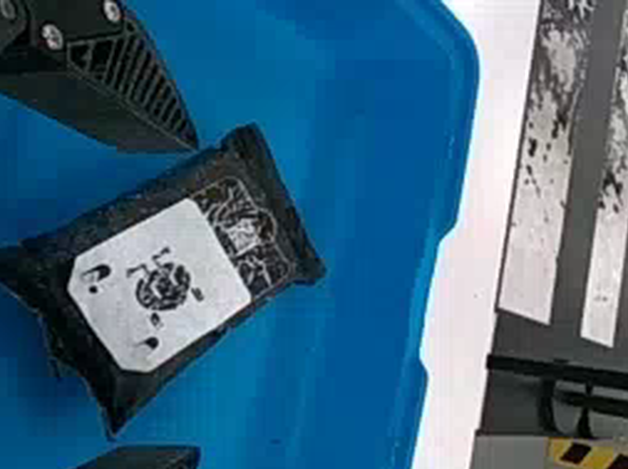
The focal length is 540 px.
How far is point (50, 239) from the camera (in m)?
0.21
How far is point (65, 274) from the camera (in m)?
0.21
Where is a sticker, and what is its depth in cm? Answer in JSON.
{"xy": [155, 289], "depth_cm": 23.2}
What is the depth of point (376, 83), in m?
0.34
